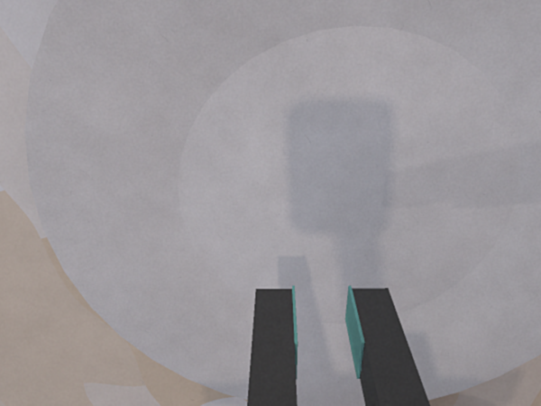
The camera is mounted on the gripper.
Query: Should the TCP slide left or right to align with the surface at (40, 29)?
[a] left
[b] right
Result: [a]
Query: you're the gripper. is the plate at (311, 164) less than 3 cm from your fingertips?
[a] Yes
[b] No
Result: [b]
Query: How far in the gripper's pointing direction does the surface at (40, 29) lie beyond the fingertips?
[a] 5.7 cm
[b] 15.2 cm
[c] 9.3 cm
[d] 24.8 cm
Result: [a]
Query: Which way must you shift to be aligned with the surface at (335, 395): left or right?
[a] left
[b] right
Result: [b]
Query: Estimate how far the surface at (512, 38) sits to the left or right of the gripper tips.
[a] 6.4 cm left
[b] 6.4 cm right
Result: [b]
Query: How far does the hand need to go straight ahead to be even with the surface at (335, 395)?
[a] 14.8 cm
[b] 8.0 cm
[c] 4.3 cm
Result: [c]
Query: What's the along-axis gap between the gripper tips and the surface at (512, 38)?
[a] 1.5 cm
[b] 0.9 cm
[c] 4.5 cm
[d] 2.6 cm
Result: [c]
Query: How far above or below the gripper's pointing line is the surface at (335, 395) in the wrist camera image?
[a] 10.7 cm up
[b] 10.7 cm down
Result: [b]
